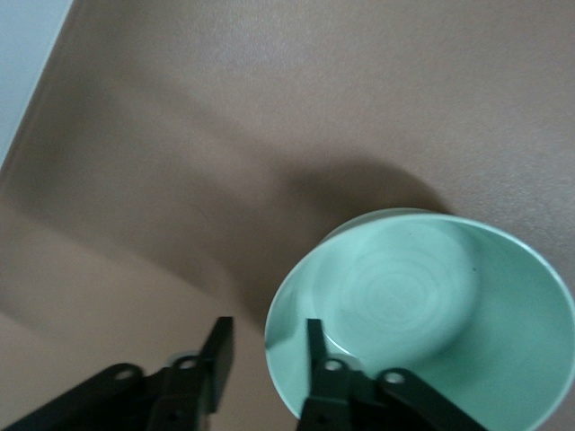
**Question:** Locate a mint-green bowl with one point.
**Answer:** (x=422, y=296)

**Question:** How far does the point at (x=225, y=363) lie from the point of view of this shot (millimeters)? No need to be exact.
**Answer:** 148

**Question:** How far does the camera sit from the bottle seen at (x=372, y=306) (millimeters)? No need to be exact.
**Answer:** not visible

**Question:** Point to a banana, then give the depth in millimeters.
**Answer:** not in the image

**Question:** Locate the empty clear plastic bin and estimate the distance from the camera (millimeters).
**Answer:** no empty clear plastic bin in this image

